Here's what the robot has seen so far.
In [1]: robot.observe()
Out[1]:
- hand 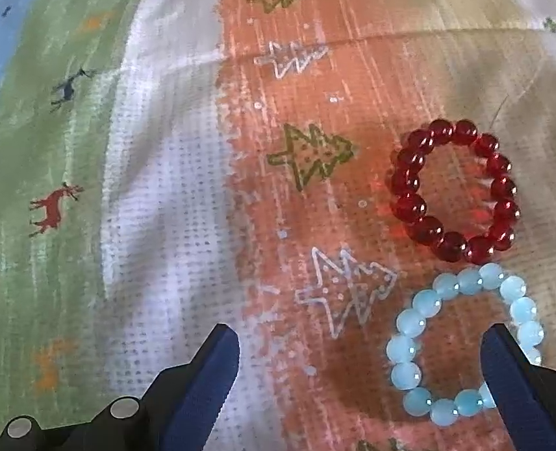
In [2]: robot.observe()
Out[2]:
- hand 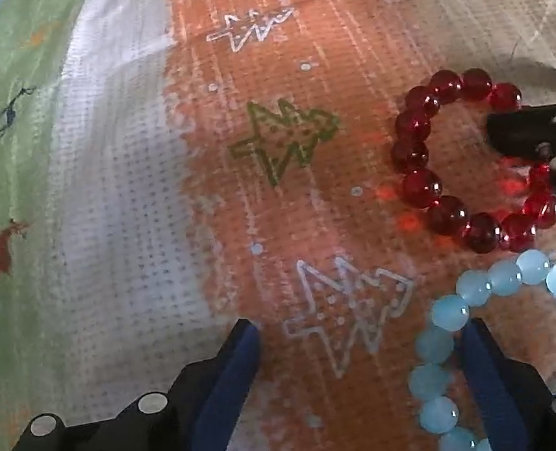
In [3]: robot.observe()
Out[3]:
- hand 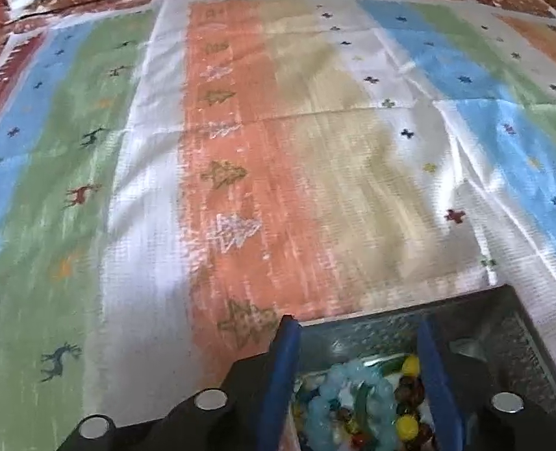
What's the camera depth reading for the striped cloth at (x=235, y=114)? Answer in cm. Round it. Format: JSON {"value_cm": 42}
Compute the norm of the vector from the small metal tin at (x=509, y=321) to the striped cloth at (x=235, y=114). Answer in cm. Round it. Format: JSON {"value_cm": 34}
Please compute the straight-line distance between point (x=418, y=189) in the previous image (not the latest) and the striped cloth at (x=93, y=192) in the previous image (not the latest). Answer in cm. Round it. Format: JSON {"value_cm": 13}
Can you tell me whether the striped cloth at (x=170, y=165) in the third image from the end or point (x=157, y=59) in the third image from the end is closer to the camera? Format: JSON {"value": "striped cloth at (x=170, y=165) in the third image from the end"}
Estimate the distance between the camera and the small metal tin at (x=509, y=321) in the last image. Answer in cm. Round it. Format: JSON {"value_cm": 20}
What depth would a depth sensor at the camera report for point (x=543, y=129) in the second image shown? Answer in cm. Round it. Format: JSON {"value_cm": 10}
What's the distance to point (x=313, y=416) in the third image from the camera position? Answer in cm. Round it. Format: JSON {"value_cm": 21}
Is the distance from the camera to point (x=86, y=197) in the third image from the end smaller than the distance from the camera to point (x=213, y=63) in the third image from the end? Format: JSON {"value": true}
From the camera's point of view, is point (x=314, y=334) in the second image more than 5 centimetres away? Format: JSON {"value": true}
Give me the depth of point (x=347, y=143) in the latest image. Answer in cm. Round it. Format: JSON {"value_cm": 39}
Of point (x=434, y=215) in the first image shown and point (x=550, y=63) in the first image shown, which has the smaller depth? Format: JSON {"value": "point (x=434, y=215) in the first image shown"}
